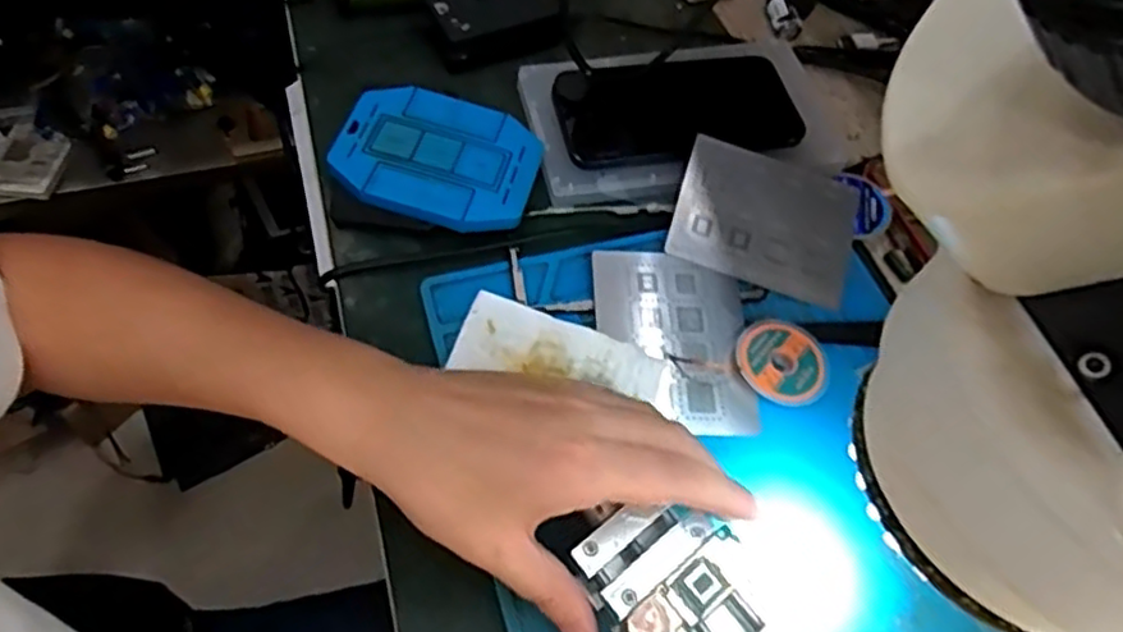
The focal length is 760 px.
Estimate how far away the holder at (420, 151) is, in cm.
45.3
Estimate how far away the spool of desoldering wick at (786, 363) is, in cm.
38.9
